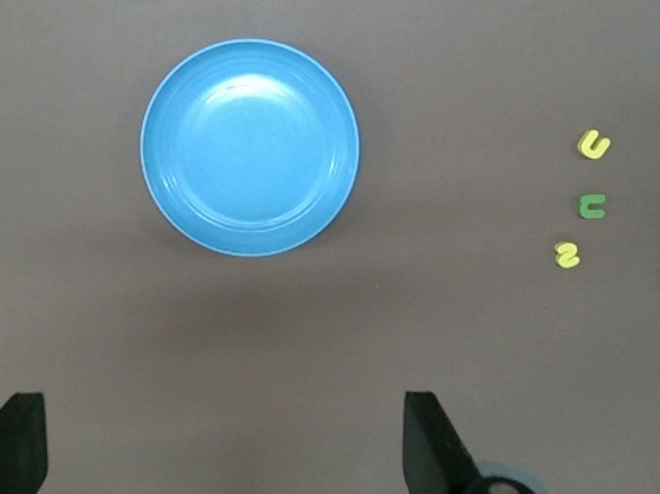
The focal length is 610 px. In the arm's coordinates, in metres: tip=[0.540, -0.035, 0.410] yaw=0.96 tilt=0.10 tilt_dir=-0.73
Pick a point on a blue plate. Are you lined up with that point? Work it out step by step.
Blue plate: pixel (248, 148)
Spot straight below the gripper: (258, 162)
Gap right in the picture: about -0.010 m
Gap up in the picture: about 0.014 m
Picture right, in the arm's axes = (cos(yaw), sin(yaw)) = (cos(0.96), sin(0.96)) = (0.574, 0.819)
Picture up, in the arm's axes = (-sin(yaw), cos(yaw)) = (-0.819, 0.574)
Move = gap right * picture right + gap up * picture up = -0.010 * (0.574, 0.819) + 0.014 * (-0.819, 0.574) = (-0.017, 0.000) m
New position = tip + move = (0.540, -0.035) + (-0.017, 0.000) = (0.523, -0.035) m
Distance to move = sqrt((-0.017)^2 + 0.000^2) = 0.017 m
Lined up (within 0.02 m)? 0.017 < 0.02, so yes
